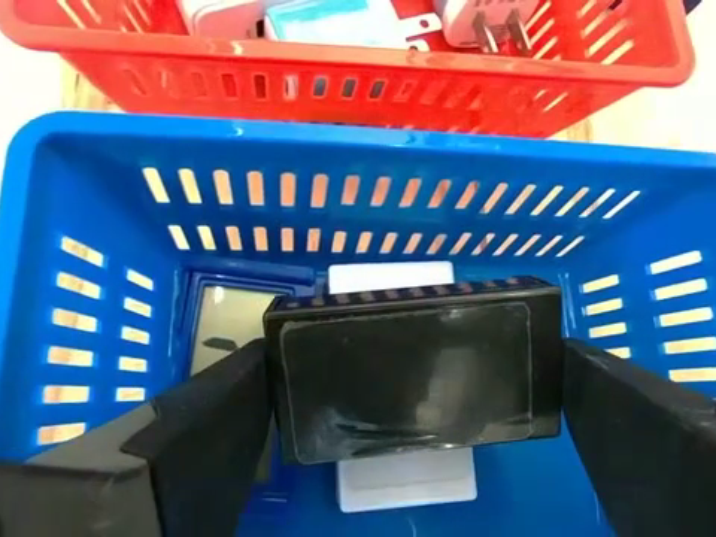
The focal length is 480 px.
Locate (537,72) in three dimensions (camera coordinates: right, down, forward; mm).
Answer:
(41, -44, 108)

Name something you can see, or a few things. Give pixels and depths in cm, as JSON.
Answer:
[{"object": "black block", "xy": [415, 366], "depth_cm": 10.3}, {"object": "red basket", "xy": [342, 67], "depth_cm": 10.4}, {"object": "blue basket", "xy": [58, 254], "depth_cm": 9.2}]

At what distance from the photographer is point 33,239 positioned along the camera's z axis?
8.5 centimetres

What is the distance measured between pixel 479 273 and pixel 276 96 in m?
0.082

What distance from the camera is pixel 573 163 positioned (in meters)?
0.104

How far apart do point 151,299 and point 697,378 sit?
13.9 cm

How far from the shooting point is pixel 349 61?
102 millimetres

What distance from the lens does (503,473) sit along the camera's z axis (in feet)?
0.464

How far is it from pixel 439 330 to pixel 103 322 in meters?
0.073

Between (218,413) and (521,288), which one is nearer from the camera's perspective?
(218,413)

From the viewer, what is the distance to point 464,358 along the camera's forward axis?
0.339 feet

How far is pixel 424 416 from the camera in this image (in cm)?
10.5

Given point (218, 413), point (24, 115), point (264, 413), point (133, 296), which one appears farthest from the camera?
point (24, 115)

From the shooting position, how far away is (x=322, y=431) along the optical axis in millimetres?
105

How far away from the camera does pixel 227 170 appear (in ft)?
0.332

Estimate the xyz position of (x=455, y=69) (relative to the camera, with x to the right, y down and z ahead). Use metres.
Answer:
(0.021, -0.043, 0.105)

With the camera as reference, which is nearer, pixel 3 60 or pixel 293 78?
pixel 293 78

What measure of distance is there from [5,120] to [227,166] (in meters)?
0.093
